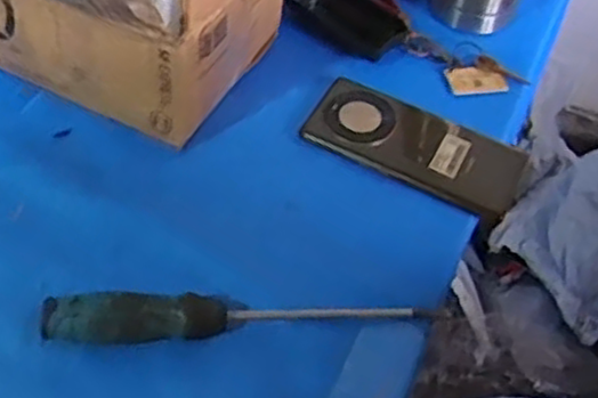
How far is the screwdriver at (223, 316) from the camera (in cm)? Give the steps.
Opposite edges: (41, 316), (447, 316)
Real size across the line of sight ≈ 25.0 cm
Apparent size = 447 − 41 = 406 px
Focal length ≈ 790 px
Depth = focal length × real size / apparent size = 790 × 25.0 / 406 = 48.6 cm
